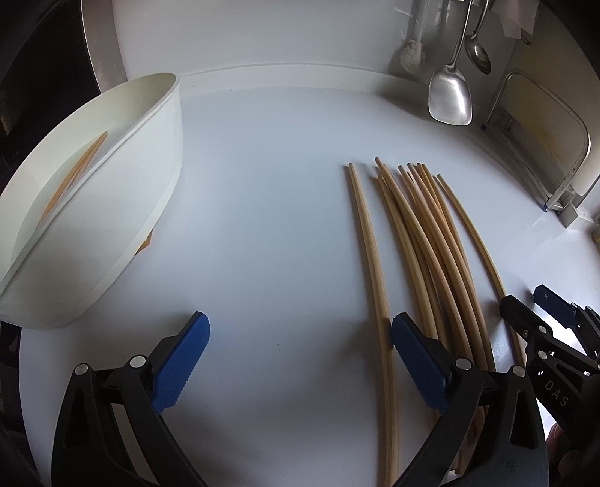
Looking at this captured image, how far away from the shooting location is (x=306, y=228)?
152 millimetres

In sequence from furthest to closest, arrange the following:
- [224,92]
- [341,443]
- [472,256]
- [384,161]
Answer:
[224,92], [384,161], [472,256], [341,443]

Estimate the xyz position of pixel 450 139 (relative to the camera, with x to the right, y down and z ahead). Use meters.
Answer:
(0.212, -0.157, 0.247)

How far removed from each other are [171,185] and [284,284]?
0.364ft

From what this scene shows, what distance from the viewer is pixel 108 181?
3.06 inches

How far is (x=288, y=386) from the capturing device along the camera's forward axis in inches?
3.97

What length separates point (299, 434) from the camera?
0.087 meters

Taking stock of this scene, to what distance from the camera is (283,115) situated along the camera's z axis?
9.33 inches

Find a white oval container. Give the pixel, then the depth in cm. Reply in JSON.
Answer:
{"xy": [112, 209], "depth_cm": 8.8}

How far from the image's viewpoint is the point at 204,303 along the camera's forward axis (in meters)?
0.122

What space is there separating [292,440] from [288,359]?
0.044 m

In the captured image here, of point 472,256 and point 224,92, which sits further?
point 224,92

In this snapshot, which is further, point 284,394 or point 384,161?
point 384,161

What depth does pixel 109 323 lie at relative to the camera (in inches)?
4.22

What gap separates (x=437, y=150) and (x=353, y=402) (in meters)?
0.273

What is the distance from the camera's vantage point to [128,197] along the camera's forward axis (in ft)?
0.318

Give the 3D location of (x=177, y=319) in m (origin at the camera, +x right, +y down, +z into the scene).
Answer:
(-0.070, 0.040, 0.115)

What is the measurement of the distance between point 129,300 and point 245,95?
1.003 ft
